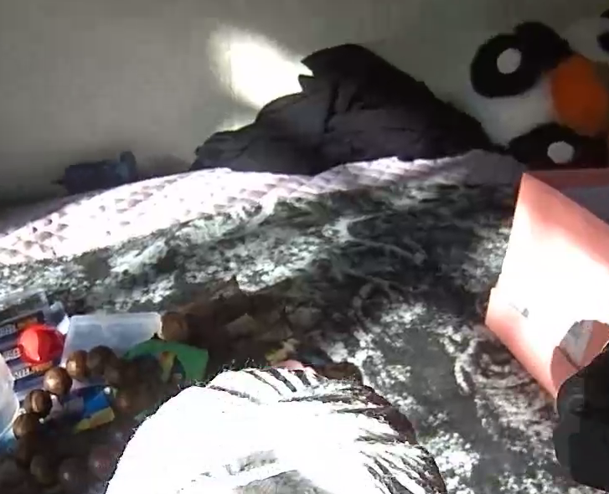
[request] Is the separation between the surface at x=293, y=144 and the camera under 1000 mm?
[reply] Yes.
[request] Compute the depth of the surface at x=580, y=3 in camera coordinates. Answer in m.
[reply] Roughly 0.871 m.
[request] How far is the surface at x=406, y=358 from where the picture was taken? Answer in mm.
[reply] Roughly 416 mm.
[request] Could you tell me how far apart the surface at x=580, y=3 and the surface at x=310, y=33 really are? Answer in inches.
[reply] Looks like 19.1 in.
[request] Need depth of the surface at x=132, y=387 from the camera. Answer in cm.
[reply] 34.4 cm or so.
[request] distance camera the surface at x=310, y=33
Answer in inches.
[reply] 30.1 in.
